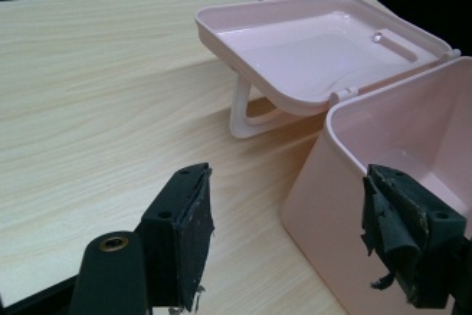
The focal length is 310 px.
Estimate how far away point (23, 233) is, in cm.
23.5
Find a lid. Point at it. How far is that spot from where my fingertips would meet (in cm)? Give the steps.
Where the fingertips would meet: pixel (290, 190), depth ≈ 11.2 cm
Lid: pixel (318, 51), depth ≈ 31.3 cm
Forward = object depth - fingertip depth = 31.3 - 11.2 = 20.1 cm
Right of the fingertips ≈ 4.8 cm
Down from the fingertips ≈ -12.8 cm
Distance = sqrt(forward^2 + right^2 + down^2) = sqrt(20.1^2 + 4.8^2 + (-12.8)^2) = 24.3 cm
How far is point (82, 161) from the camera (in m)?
0.280
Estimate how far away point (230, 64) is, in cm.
25.2
